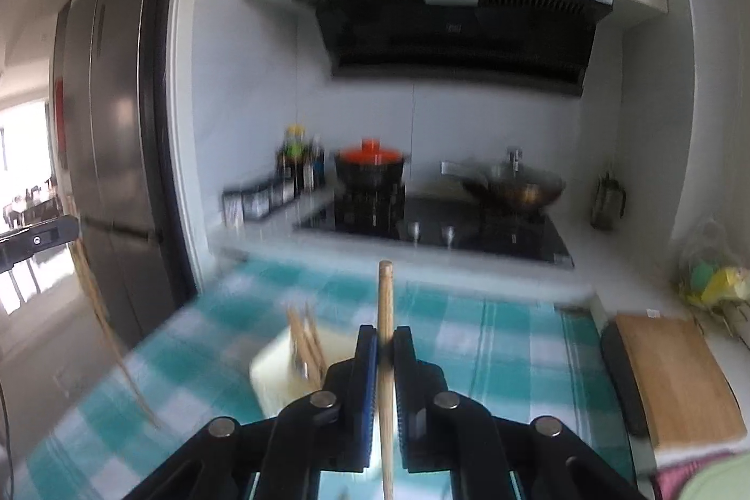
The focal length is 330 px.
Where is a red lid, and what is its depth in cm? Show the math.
Pixel: (369, 153)
Endpoints: (343, 149), (402, 154)
Size in the image = sqrt((402 - 343)**2 + (154 - 149)**2) = 59 px
Actual size ~ 17.8 cm
Distance from the camera = focal length * actual size / size in the image = 330 * 17.8 / 59 = 99.6 cm
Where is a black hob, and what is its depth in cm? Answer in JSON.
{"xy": [509, 240], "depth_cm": 84.2}
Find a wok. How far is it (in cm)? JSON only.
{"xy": [515, 187], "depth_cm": 76.4}
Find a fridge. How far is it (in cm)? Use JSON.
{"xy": [116, 134], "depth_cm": 77.5}
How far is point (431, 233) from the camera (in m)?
0.87
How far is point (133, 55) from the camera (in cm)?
63.8
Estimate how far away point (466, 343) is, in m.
0.57
